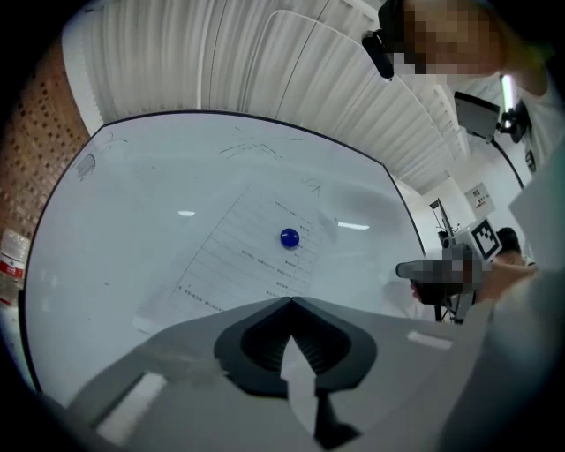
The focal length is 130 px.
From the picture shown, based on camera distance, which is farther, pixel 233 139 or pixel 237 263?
pixel 233 139

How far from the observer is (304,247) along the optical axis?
0.647 feet

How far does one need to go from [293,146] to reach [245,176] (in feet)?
0.549

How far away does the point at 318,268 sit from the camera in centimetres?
18.9

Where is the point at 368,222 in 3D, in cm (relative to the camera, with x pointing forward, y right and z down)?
(27.8, 19.6, -1.1)

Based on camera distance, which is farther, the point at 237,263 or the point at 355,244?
the point at 355,244

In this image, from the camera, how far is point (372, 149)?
1341 millimetres

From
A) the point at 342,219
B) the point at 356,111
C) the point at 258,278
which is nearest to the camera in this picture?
the point at 258,278

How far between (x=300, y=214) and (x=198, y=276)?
0.573 ft

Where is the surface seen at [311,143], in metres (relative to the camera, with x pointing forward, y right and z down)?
(0.343, 0.079, -0.240)

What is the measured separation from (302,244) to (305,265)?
3.2cm

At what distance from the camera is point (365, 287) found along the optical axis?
200 mm

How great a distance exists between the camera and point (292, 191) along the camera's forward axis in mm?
240

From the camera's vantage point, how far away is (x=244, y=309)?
80 millimetres

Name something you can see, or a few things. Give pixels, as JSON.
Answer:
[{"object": "whiteboard", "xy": [133, 229]}]

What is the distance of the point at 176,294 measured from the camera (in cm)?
11.6

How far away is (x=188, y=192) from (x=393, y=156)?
220.3cm

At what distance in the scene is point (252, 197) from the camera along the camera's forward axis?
0.675 ft
